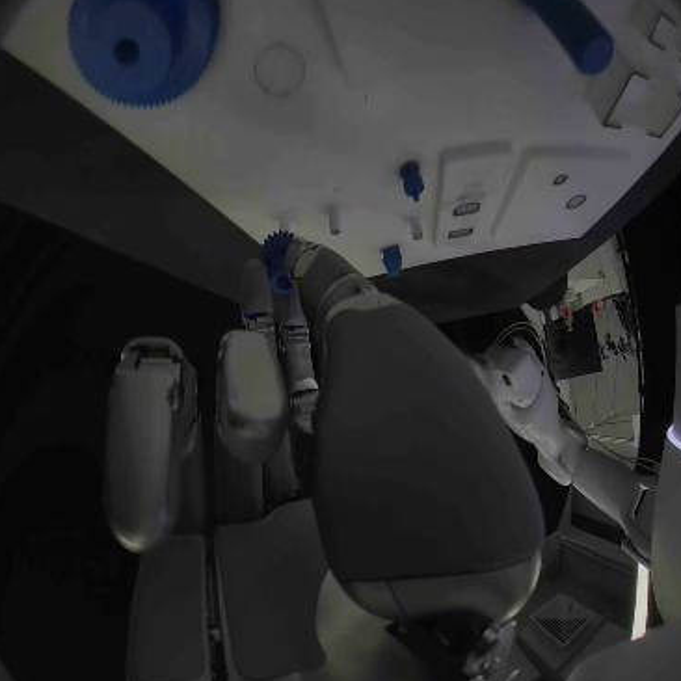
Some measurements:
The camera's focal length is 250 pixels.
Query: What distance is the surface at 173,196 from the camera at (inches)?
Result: 5.8
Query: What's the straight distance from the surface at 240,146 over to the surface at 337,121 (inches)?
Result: 2.3
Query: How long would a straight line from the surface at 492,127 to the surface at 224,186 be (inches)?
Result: 7.2
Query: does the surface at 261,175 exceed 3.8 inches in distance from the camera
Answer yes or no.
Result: Yes
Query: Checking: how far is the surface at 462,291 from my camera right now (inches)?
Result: 17.2
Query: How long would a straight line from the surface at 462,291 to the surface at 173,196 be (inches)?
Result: 17.9
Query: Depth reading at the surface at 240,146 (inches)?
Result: 5.0
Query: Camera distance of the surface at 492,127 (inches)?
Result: 4.8
